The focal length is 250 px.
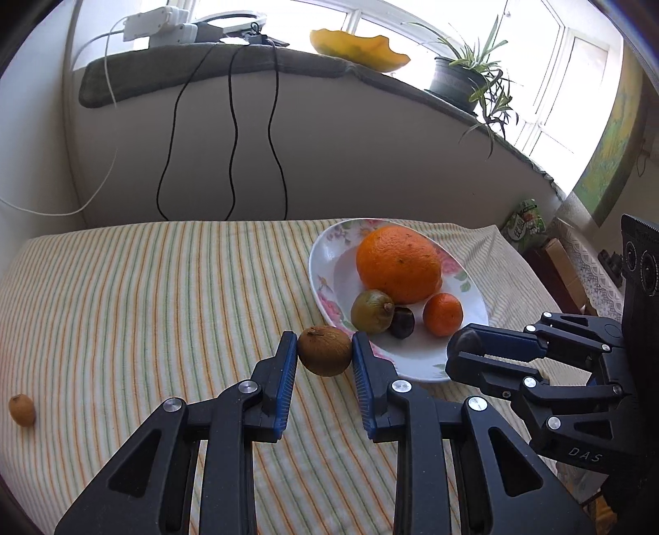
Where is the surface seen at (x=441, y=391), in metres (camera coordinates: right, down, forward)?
(0.095, 0.096, 0.175)

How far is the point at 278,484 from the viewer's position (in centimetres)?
10.7

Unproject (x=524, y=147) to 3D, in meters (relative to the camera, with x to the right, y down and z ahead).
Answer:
(1.581, -0.999, 1.351)

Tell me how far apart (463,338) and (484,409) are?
6.6 cm

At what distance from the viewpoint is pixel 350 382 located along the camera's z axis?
16.8 cm

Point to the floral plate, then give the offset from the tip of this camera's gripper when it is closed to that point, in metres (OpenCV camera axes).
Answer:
(417, 366), offset (0.065, 0.030, 0.031)

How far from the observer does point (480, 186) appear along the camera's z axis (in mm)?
556

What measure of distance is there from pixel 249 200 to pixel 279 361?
371 mm

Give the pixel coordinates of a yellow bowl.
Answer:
(358, 45)

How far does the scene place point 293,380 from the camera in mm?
97

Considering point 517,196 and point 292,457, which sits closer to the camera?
point 292,457

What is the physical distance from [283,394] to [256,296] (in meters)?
0.128

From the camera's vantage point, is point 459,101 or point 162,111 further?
point 459,101

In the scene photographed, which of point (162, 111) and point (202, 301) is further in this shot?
point (162, 111)

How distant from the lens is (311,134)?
358mm

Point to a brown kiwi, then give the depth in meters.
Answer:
(325, 349), 0.108 meters

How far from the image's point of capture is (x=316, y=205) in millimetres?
478

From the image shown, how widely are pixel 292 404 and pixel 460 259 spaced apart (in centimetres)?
28.8

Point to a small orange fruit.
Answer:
[20,409]

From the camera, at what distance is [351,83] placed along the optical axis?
1.006 feet

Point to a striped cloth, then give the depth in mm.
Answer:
(143,296), 164 mm

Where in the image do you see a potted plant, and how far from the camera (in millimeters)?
[465,78], 351 millimeters

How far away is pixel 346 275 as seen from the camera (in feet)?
0.725
